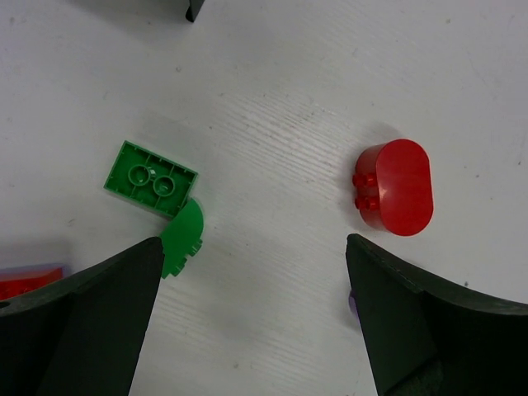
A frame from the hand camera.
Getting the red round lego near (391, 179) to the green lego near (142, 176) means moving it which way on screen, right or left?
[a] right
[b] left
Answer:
[b] left
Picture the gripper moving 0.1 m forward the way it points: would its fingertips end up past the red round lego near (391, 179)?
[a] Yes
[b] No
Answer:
[a] Yes
